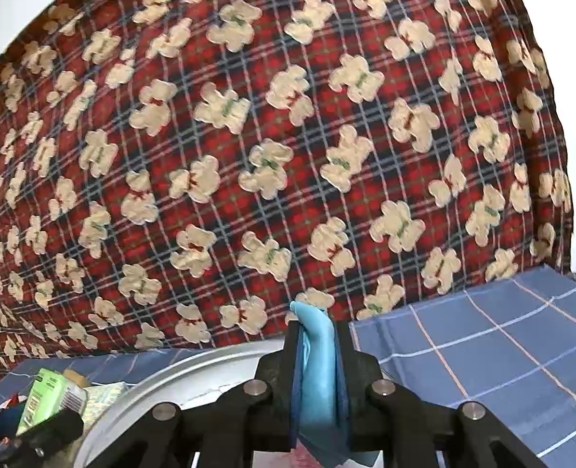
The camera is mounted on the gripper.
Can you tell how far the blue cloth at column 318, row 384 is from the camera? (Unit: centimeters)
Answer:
8.8
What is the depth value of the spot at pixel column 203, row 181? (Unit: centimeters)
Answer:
38.0
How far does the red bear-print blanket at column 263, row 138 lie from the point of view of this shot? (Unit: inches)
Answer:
14.5
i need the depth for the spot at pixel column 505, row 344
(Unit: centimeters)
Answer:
24.9
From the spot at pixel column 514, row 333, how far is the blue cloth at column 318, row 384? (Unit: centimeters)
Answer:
31.2
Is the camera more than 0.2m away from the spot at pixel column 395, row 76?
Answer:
yes
